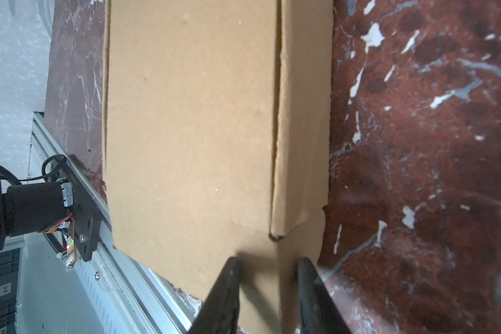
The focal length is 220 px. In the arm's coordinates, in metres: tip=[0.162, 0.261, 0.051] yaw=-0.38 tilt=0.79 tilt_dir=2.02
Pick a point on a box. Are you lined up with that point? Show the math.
Box: pixel (218, 46)
Spot straight below the gripper: (262, 267)
Offset right in the image ≈ -0.018 m
Offset up in the image ≈ 0.090 m
Image right, in the arm's axes = (cos(yaw), sin(yaw)) = (cos(-0.38), sin(-0.38)) = (0.929, -0.371)
Image up, in the arm's axes = (-sin(yaw), cos(yaw)) = (0.371, 0.929)
Move = offset right · image right + offset up · image up = -0.018 · (0.929, -0.371) + 0.090 · (0.371, 0.929) = (0.017, 0.090) m
New position = tip + move = (0.162, 0.261) + (0.017, 0.090) = (0.179, 0.351) m
Length of the move = √(0.017² + 0.090²) = 0.092 m
Lined up (within 0.02 m)? 0.092 ≥ 0.02, so no
